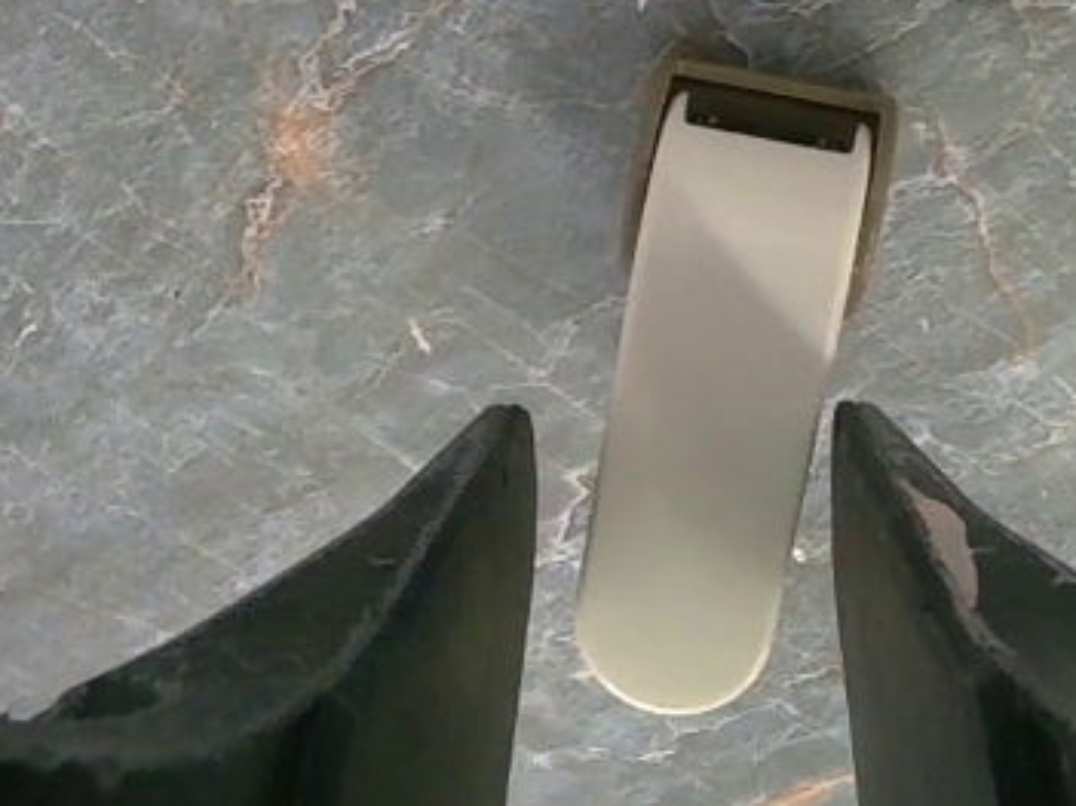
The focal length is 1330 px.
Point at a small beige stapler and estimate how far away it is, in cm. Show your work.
Position in the image: (767, 145)
Edge pixels: (642, 705), (786, 81)
Size in pixels = √((786 - 642)² + (705 - 81)²) = 640 px
Actual size ≈ 7.0 cm
Depth = focal length × actual size / size in pixels = 1330 × 7.0 / 640 = 14.5 cm
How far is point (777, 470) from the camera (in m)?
0.136
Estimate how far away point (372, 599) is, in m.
0.088
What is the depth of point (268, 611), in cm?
8.8
